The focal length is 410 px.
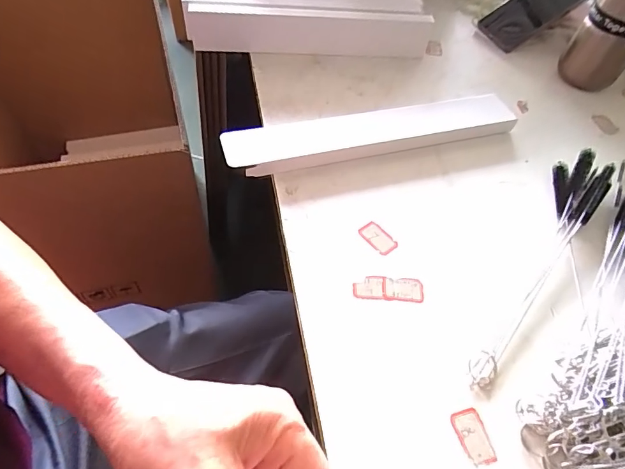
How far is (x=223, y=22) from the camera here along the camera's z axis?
52.1cm

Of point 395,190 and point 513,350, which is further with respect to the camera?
point 395,190

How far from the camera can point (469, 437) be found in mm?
289

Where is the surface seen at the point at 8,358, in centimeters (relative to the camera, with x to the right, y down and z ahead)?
(-18.2, 7.4, 24.4)

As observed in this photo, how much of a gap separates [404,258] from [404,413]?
13.4 cm

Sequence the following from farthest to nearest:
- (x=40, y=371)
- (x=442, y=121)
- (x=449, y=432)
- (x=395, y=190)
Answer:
(x=442, y=121)
(x=395, y=190)
(x=449, y=432)
(x=40, y=371)

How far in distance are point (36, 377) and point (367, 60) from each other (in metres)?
0.497

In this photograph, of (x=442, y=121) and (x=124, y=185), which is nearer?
(x=442, y=121)

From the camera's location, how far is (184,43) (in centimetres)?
165.5

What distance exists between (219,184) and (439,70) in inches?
26.37

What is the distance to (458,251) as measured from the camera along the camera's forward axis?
381 mm

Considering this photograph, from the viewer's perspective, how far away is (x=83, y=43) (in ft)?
3.200

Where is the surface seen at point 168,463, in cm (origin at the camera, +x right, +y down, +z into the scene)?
(-6.4, 10.2, 18.1)

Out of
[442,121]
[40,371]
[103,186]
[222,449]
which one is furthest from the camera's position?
[103,186]

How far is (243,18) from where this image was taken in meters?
0.512

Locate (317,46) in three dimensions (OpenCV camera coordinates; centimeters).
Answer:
(0.7, -25.0, 54.2)

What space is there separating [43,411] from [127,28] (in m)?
0.888

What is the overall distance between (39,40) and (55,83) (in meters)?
0.098

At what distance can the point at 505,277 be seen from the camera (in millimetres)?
365

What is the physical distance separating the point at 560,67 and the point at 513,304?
37.6cm

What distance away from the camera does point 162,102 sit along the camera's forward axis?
1.094 m

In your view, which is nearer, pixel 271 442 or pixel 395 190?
pixel 271 442

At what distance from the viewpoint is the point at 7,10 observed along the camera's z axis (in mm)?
901
